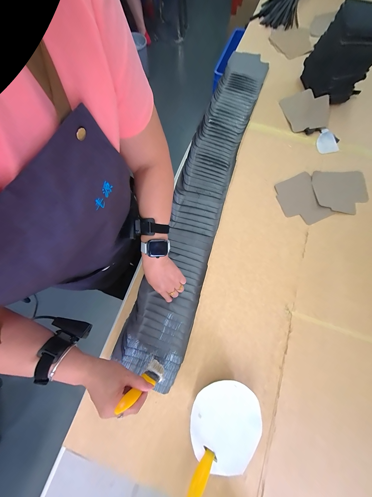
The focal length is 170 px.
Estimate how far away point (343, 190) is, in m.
0.561
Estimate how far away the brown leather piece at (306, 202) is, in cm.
56.8
